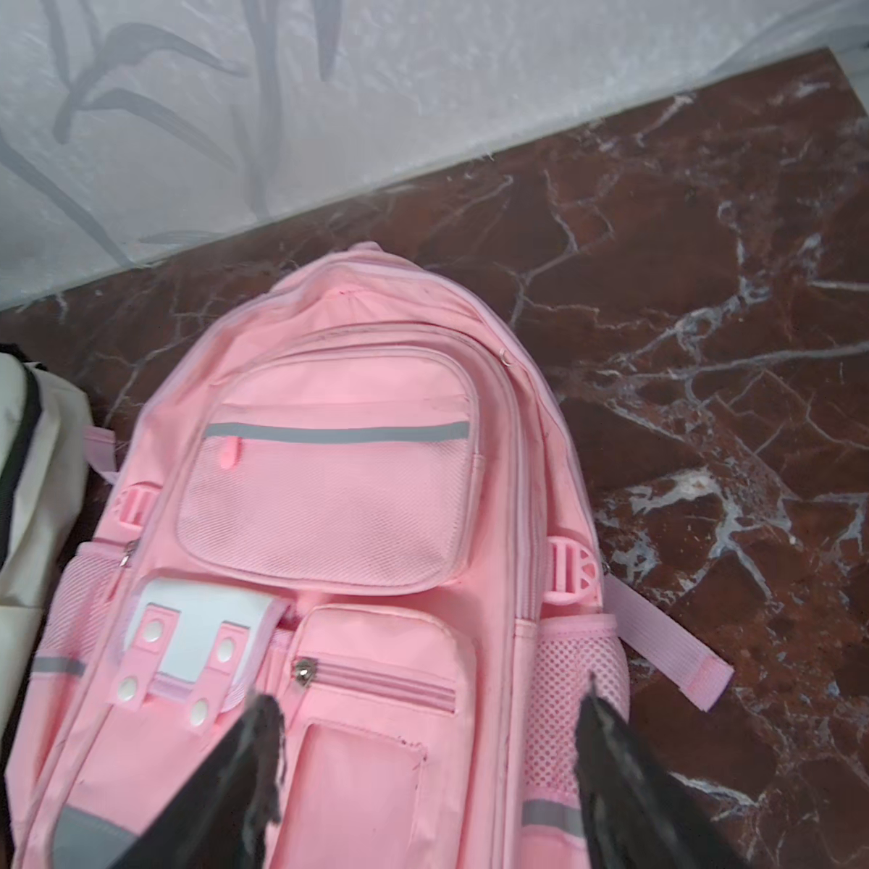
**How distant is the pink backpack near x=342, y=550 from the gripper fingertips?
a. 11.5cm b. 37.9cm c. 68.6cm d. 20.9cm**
d

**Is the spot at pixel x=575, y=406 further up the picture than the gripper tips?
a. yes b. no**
a

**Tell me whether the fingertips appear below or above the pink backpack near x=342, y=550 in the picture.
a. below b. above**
a

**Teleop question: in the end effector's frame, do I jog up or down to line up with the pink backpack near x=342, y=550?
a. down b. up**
a

